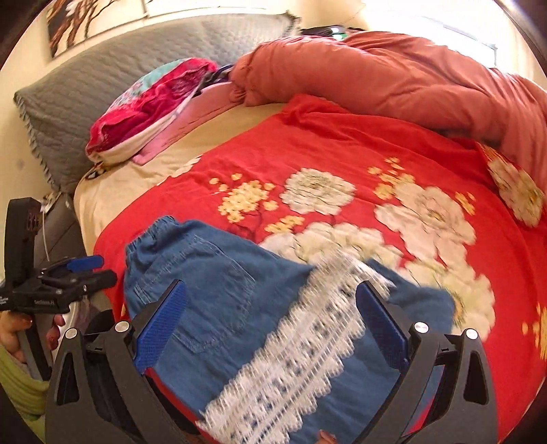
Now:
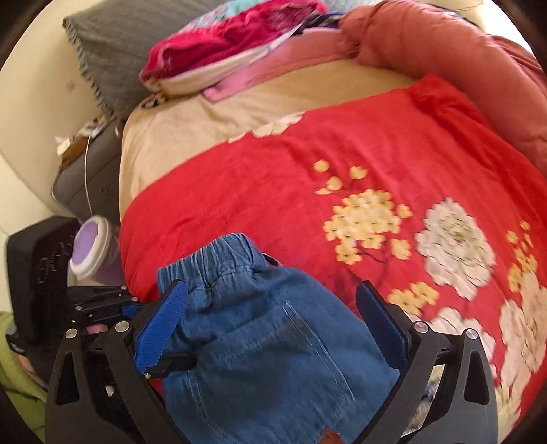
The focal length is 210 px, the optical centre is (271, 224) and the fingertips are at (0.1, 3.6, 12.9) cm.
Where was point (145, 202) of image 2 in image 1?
[108, 232]
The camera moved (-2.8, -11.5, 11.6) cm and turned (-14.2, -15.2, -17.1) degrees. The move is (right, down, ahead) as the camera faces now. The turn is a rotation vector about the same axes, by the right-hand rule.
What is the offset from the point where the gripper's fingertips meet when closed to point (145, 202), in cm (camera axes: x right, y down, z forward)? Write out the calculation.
In image 1: (108, 232)
Lens distortion: too large to triangulate
Estimated depth ≈ 24.5 cm
Right of the camera ≈ -16.9 cm
Down from the camera ≈ -2.9 cm
Offset = (right, down, depth) - fingertips = (-16.9, -2.9, 24.5) - (0.1, 3.6, 12.9) = (-17.0, -6.5, 11.6) cm
Would the fingertips close on that exact spot? no
